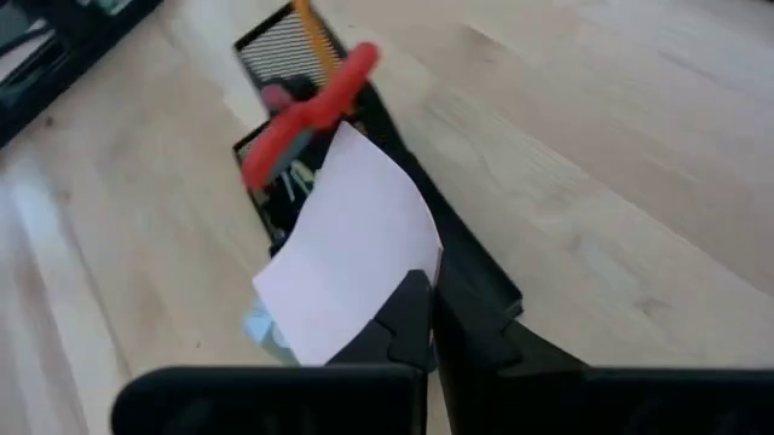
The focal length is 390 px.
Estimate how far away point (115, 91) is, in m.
0.43
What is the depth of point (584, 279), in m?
0.22
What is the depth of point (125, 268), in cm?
33.2
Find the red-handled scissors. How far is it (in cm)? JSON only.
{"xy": [312, 114], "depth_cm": 14.1}
